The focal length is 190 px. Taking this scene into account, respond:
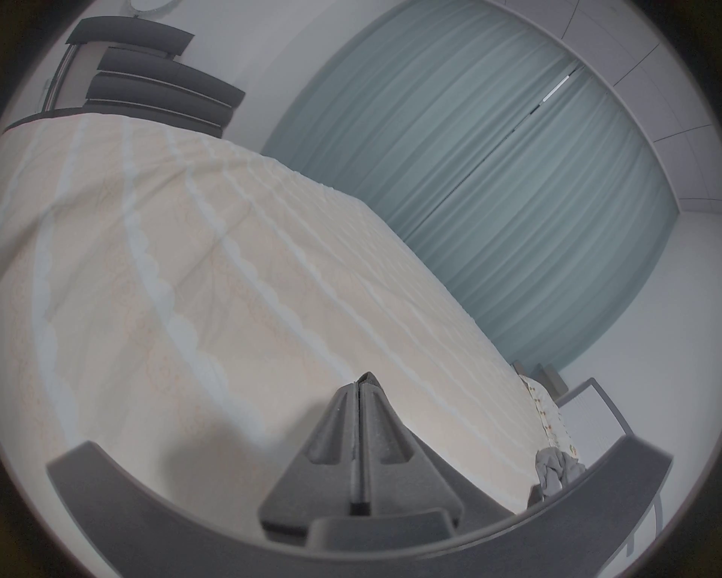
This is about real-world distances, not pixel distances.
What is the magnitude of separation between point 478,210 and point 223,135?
2156mm

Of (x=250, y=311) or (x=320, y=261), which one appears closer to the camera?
(x=250, y=311)

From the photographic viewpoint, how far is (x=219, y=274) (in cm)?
12.9

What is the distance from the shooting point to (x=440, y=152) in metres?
1.095

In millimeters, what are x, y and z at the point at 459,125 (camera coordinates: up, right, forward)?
(1114, 680, 989)

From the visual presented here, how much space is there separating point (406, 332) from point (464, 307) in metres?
1.214

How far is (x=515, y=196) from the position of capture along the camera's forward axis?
98.5 centimetres

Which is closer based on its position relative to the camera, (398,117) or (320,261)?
(320,261)

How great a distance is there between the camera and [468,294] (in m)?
1.259

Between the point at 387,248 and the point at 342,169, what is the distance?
1.162m

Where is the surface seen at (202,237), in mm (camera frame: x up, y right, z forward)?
(44, -134, 136)

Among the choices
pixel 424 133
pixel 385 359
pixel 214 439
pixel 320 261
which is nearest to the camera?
pixel 214 439

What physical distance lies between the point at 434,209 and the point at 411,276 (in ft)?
2.943

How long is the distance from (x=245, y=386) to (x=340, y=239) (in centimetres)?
30.3

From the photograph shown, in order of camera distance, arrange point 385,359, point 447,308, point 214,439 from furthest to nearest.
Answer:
point 447,308
point 385,359
point 214,439

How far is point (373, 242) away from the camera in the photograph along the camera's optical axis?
20.50 inches

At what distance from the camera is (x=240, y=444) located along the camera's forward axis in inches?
2.80

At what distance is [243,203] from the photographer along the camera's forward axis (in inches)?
8.37

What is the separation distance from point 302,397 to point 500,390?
61.3 centimetres

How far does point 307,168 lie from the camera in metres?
1.499

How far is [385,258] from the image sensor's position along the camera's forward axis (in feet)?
1.589

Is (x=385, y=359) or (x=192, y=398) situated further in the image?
(x=385, y=359)

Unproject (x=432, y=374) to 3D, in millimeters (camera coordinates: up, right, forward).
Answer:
(-118, 101, 249)
